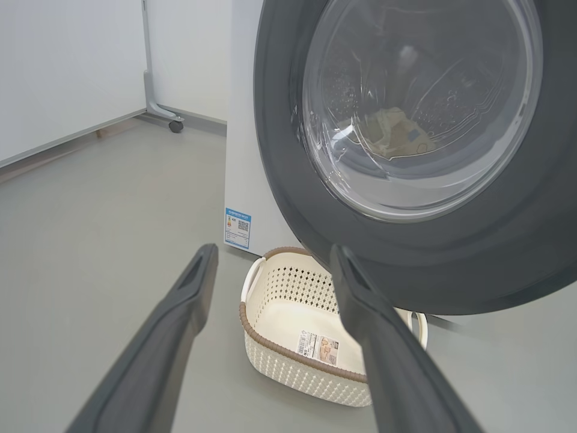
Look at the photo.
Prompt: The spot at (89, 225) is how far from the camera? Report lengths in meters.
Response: That's 0.770 m.

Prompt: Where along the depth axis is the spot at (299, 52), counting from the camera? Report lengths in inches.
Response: The spot at (299, 52) sits about 17.4 in away.

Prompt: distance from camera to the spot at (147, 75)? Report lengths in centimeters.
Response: The depth is 126.3 cm.

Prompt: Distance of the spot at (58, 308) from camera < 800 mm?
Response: yep

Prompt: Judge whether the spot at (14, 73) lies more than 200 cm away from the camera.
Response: nope

